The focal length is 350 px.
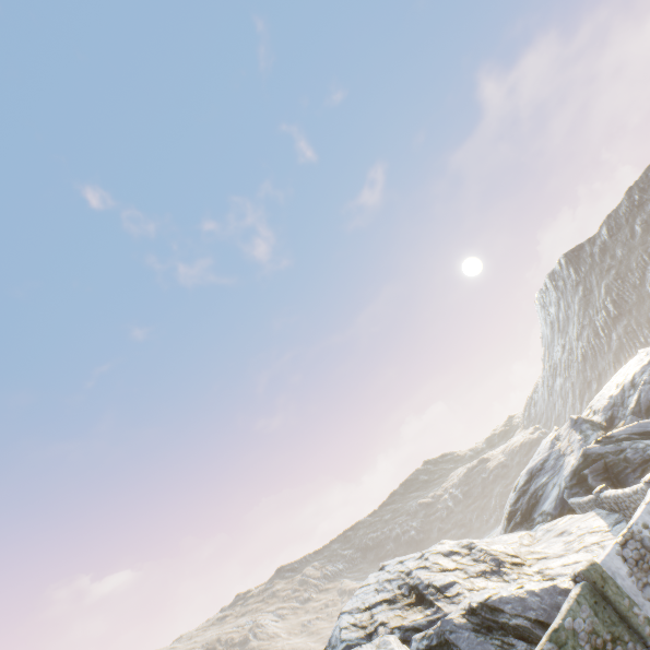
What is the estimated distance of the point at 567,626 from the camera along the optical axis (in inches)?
345

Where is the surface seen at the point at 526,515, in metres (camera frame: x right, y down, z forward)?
(16.75, 15.84, 29.14)

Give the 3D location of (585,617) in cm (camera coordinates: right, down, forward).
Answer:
(667, 751, 898)

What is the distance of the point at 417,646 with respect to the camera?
12528 mm

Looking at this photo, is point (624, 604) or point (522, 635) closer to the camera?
point (624, 604)

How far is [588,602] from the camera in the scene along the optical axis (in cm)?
926

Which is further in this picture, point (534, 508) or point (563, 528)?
point (534, 508)

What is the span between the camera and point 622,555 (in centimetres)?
1040

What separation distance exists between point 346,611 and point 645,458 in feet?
61.0

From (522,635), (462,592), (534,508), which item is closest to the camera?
(522,635)

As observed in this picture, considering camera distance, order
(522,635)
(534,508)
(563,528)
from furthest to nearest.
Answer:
(534,508)
(563,528)
(522,635)

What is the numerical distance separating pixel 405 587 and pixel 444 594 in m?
2.63

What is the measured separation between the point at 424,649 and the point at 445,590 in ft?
13.3

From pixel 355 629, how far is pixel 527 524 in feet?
65.1

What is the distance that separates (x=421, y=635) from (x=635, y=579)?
725 cm

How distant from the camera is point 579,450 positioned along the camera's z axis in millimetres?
25581

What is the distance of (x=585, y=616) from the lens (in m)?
9.00

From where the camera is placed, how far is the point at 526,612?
35.9ft

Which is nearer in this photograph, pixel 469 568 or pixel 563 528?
pixel 469 568

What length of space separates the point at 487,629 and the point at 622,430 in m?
18.3

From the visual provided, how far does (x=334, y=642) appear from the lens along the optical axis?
16341 mm

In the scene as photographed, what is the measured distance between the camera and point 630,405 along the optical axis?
28794 mm

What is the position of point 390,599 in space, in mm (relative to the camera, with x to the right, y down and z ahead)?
(3232, 13489, 17270)
